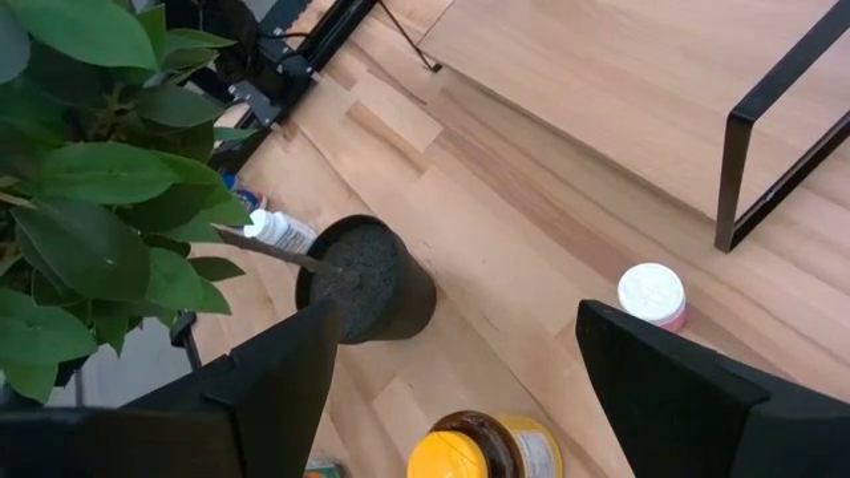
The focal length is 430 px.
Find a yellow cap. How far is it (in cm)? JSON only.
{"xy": [446, 457], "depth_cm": 24.7}
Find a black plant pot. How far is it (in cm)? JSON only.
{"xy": [388, 306], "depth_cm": 35.9}
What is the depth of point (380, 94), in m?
0.612
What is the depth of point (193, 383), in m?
0.064
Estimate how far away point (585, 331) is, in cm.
10.3
